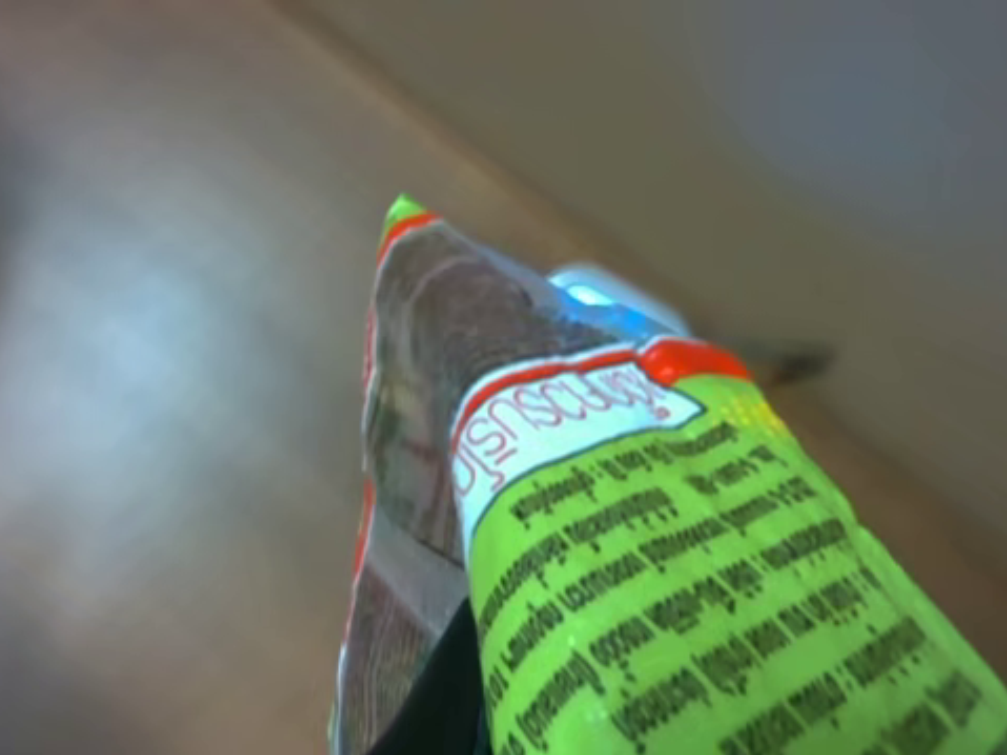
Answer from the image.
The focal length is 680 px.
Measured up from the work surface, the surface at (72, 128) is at 0.0 centimeters.
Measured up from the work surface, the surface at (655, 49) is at 15.5 centimeters.
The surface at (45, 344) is 0.0 centimeters above the work surface.
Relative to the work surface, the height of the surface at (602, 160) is 6.6 centimeters.
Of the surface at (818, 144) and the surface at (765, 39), the surface at (818, 144) is lower.
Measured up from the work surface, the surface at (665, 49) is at 15.9 centimeters.
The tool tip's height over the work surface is 29.3 centimeters.
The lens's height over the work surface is 39.2 centimeters.
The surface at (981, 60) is 23.7 centimeters above the work surface.
